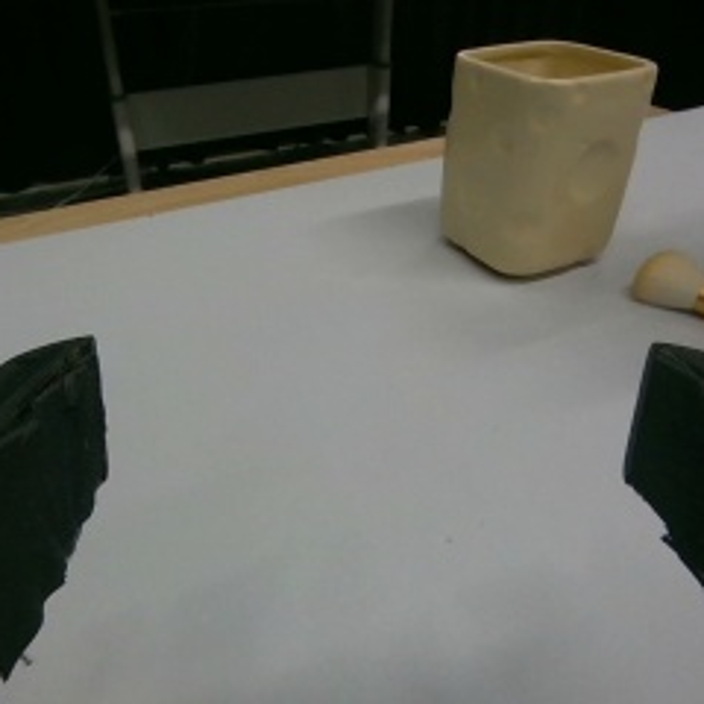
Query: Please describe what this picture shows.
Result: The picture shows two dark gripper jaws over a pale grey-white surface, with a yellowish container with rounded dimples and a partly visible brush-like object beyond them, and a dark background.
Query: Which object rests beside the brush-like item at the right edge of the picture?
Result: A pale yellow, square-sided container stands next to the brush-like item.
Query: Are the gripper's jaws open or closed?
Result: They are open.
Query: I need the width of the cup at (544, 154).
Result: 3.9 inches
